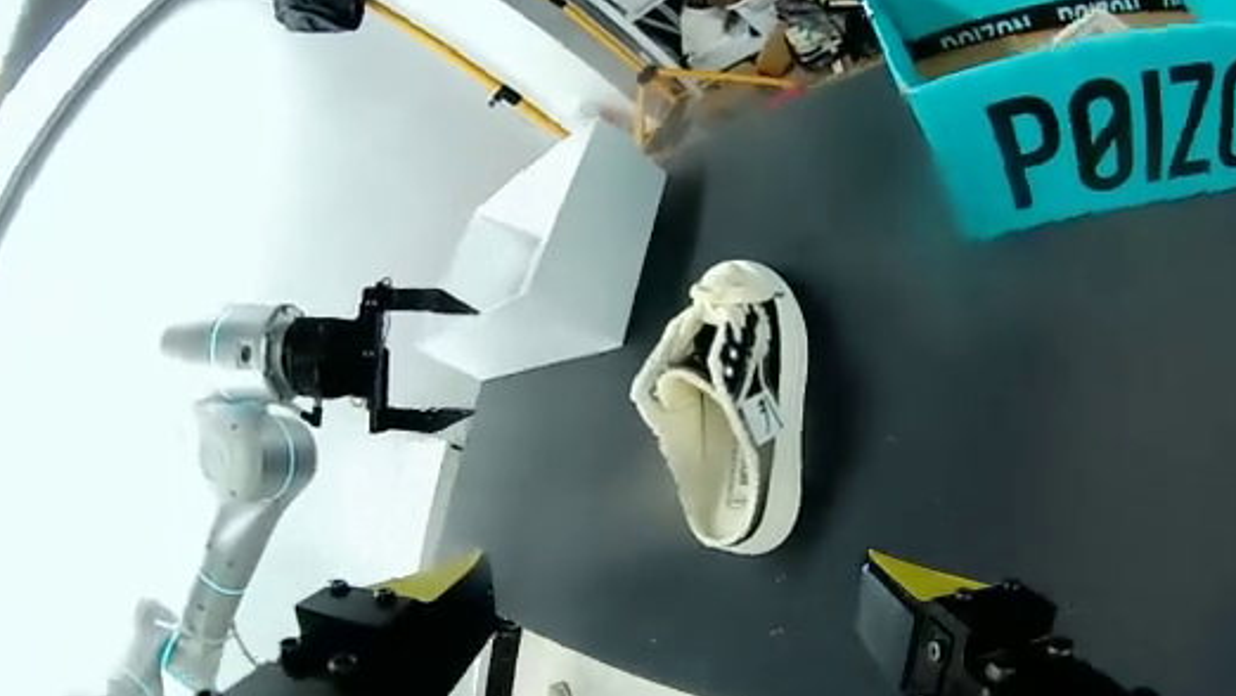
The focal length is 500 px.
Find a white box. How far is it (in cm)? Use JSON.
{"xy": [559, 252], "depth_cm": 53.2}
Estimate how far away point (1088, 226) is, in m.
0.267
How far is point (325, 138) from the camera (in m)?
1.291
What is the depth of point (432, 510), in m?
1.120
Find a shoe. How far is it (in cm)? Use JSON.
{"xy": [735, 406], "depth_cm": 33.4}
